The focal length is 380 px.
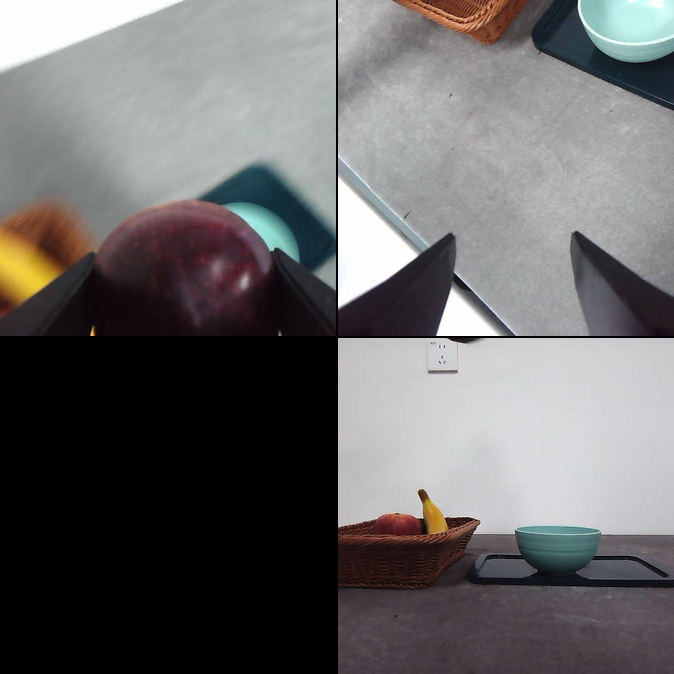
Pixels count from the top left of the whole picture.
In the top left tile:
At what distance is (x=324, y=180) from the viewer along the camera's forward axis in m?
0.549

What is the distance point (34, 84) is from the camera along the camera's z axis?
610mm

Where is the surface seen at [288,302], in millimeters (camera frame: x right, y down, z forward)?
(31, 35, 98)

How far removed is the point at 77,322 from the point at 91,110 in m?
0.515

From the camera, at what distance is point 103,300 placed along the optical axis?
4.06 inches

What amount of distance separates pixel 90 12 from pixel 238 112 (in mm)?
290

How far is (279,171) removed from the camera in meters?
0.553

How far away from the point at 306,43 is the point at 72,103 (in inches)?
17.17

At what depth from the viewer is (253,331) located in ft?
0.305

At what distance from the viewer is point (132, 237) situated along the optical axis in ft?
0.345

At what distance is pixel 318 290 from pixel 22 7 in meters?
0.583

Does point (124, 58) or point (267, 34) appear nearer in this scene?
point (124, 58)

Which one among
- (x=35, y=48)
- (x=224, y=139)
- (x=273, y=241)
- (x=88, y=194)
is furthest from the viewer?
(x=35, y=48)

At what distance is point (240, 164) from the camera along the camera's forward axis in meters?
0.556

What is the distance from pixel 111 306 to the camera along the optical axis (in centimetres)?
10.0

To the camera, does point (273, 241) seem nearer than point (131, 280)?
No

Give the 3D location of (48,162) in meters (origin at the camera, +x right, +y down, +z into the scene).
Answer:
(-0.165, -0.008, 0.539)
